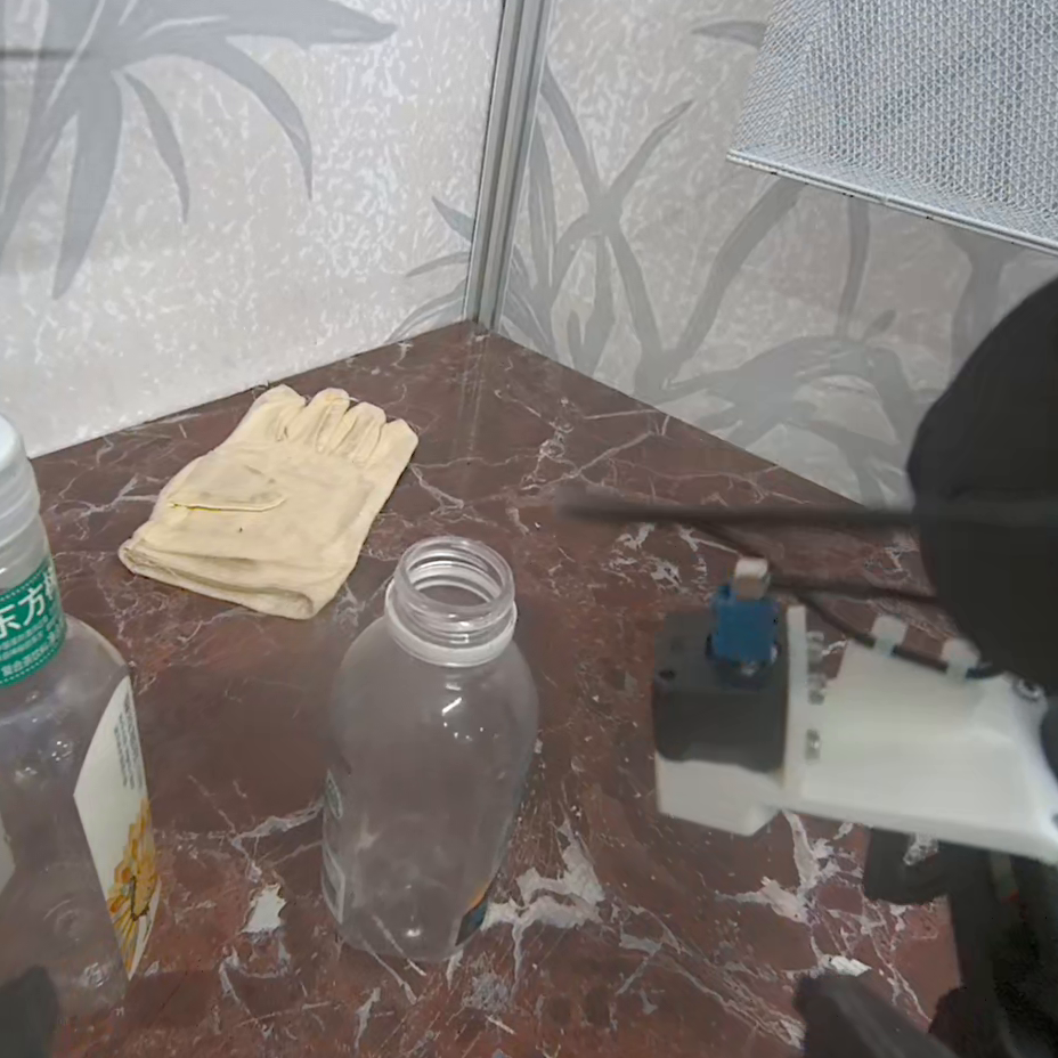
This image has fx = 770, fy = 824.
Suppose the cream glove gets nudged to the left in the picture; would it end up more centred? no
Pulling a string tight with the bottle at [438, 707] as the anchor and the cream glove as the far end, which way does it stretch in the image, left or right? left
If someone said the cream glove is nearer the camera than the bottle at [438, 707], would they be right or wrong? wrong
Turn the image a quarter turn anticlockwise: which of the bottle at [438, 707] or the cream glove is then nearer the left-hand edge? the cream glove
